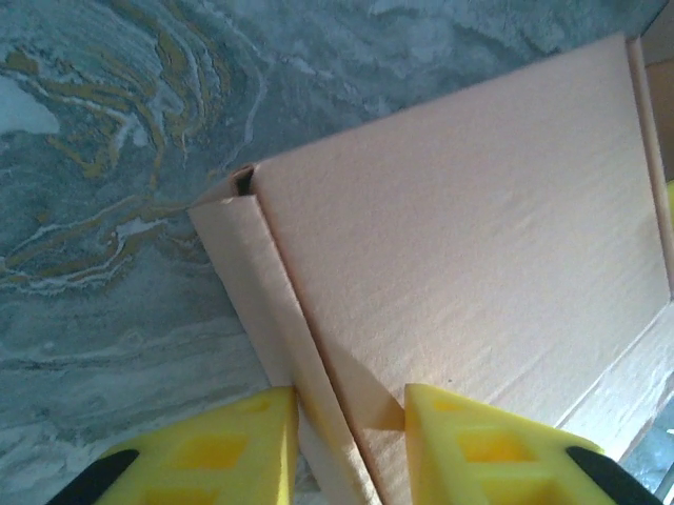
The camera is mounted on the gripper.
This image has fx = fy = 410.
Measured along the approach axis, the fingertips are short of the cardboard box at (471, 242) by 0.024 m.
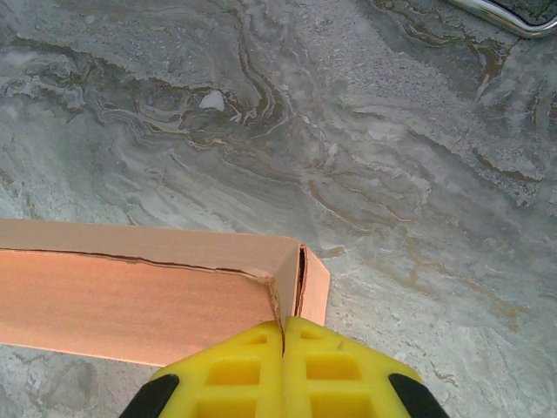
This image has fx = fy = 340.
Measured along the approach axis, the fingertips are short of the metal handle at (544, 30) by 0.174 m.
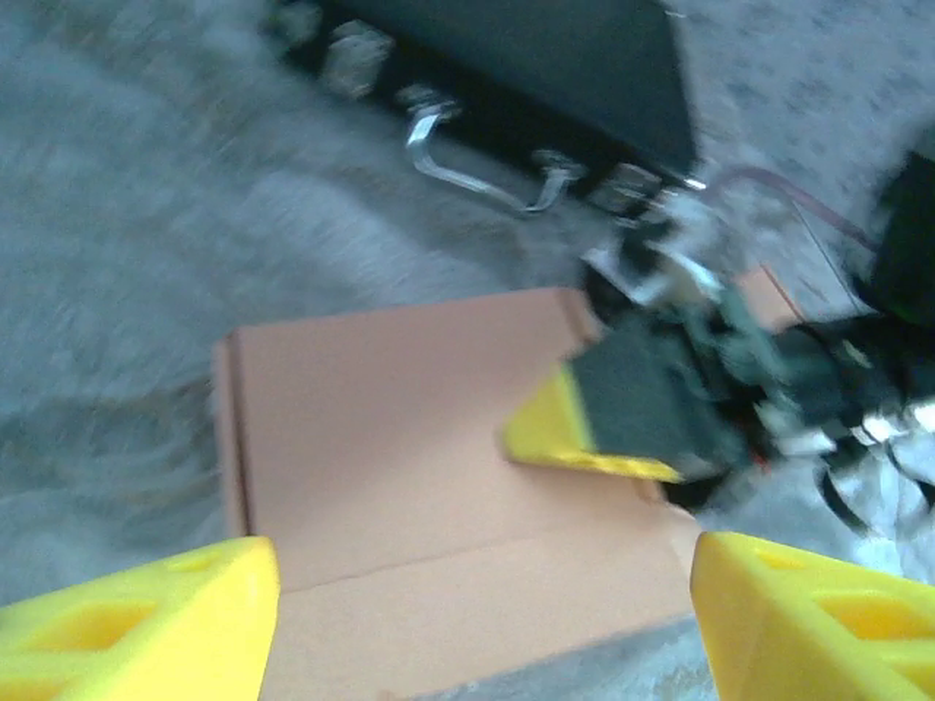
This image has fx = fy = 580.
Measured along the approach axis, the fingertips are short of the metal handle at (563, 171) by 0.324 m.
